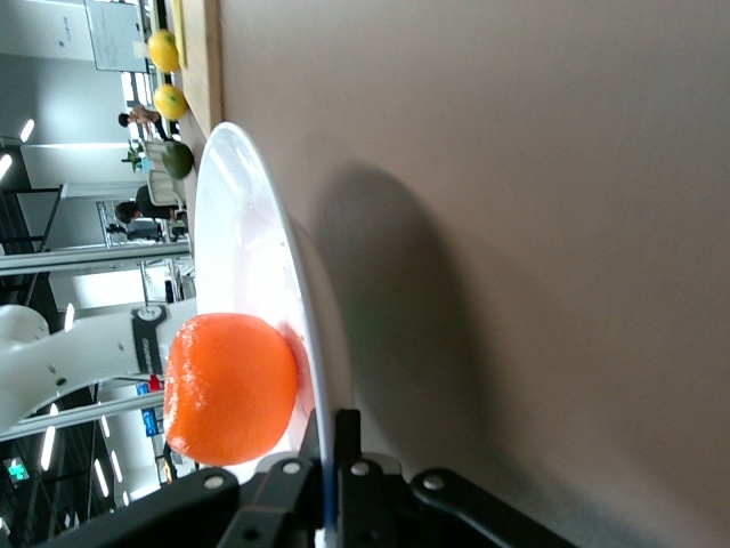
In image coordinates, must the orange at (232, 365) move up or down to reach the plate at (259, 267)?
Answer:
up
Looking at this image, is the orange at (232, 365) narrow enough for a gripper whose fingers open to 8cm?
Answer:
yes
